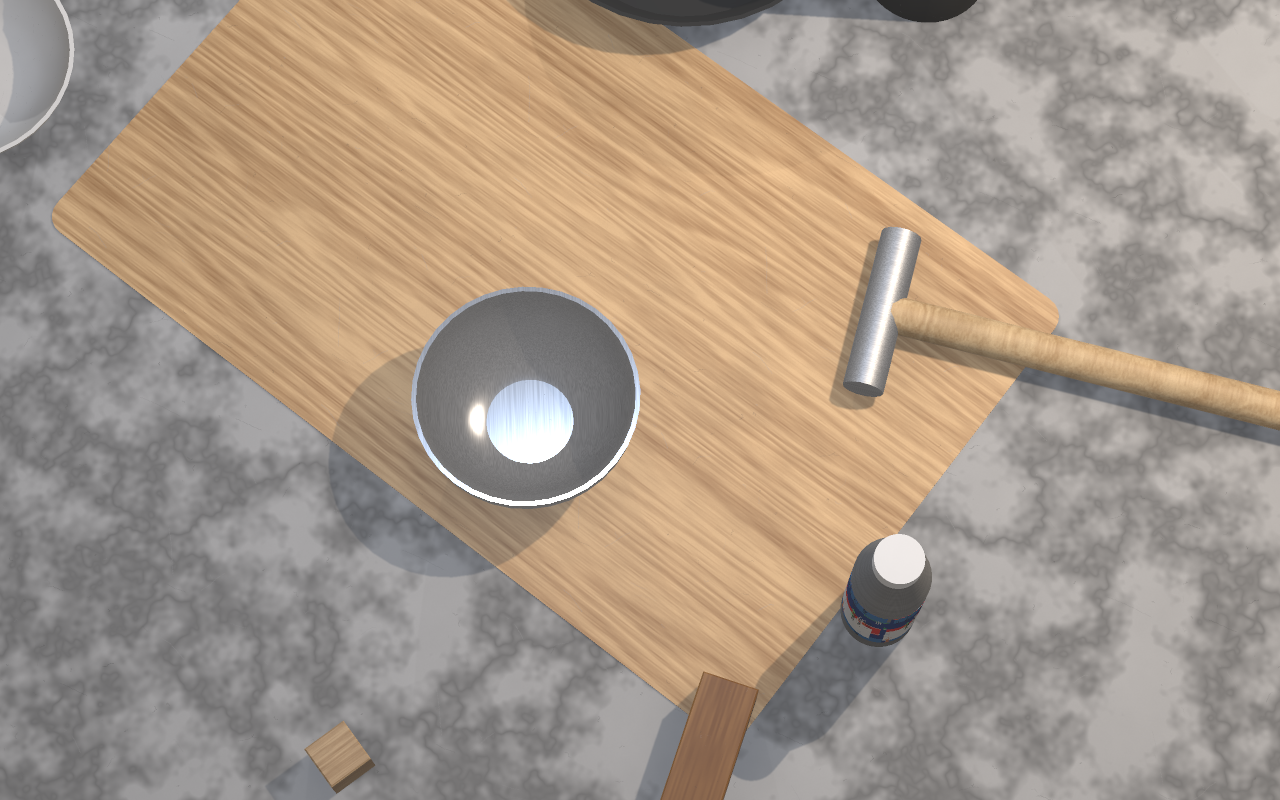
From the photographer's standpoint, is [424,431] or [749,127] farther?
[749,127]

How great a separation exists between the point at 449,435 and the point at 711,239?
22.2cm

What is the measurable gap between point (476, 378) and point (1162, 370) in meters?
0.44

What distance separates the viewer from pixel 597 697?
1.59 meters

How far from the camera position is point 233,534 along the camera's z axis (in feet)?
5.32

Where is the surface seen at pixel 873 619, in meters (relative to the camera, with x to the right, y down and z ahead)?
(0.142, 0.133, 1.526)

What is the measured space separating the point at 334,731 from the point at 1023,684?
1.423 feet

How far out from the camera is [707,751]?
153.9cm

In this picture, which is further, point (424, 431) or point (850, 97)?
point (850, 97)

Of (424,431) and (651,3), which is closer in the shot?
(424,431)

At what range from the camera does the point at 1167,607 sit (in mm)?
1606

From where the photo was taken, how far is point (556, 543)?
1.62m

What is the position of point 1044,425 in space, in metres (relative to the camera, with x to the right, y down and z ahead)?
(0.264, 0.017, 1.641)

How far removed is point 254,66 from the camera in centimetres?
171.4

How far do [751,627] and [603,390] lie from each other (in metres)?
0.18

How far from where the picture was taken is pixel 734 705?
1548mm

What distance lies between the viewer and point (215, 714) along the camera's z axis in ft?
5.21
